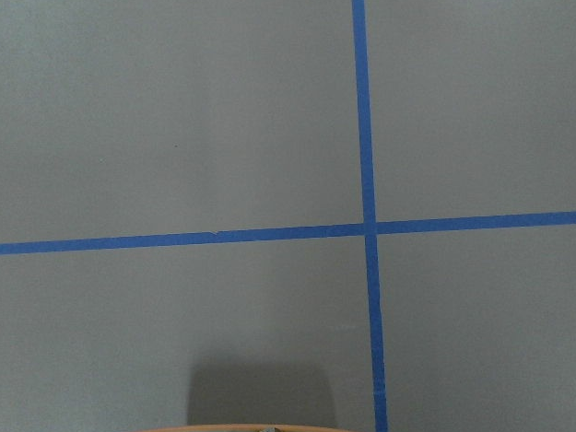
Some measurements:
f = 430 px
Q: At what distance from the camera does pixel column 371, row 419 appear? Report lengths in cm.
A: About 36.1 centimeters
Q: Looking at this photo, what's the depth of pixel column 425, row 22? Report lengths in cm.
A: About 35.0 centimeters
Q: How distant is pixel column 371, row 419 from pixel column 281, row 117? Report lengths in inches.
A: About 10.5 inches
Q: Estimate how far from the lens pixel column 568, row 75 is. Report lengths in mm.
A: About 336 millimeters
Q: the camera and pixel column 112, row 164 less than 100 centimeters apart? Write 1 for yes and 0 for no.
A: 1
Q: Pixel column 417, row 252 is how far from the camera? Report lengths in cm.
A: About 35.4 centimeters
